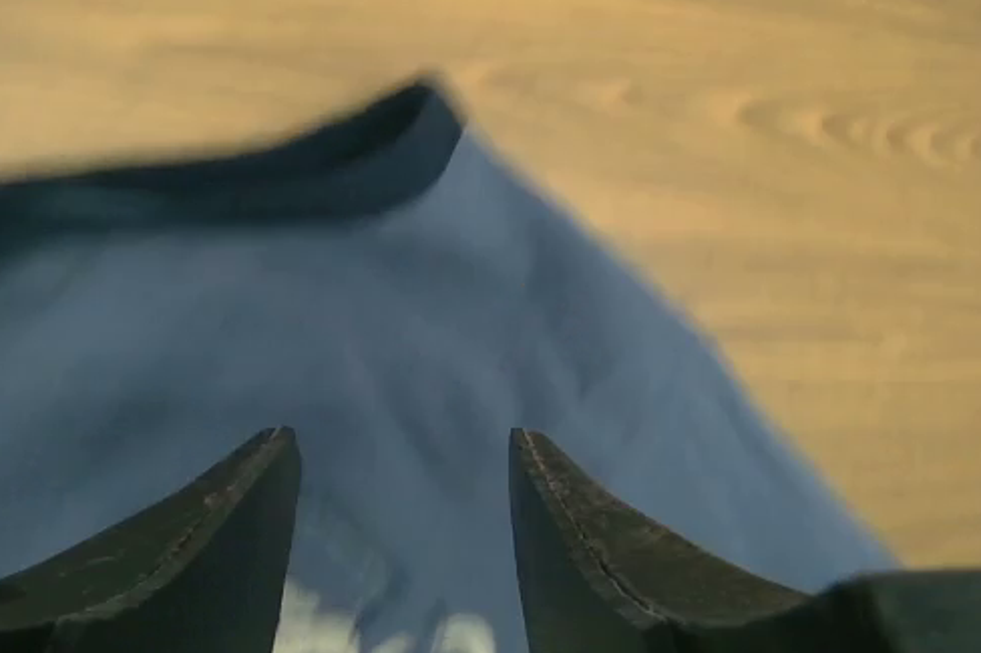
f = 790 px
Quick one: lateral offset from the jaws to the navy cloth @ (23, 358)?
Left by 9.9 centimeters.
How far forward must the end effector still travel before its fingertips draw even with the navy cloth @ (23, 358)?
4.5 centimeters.
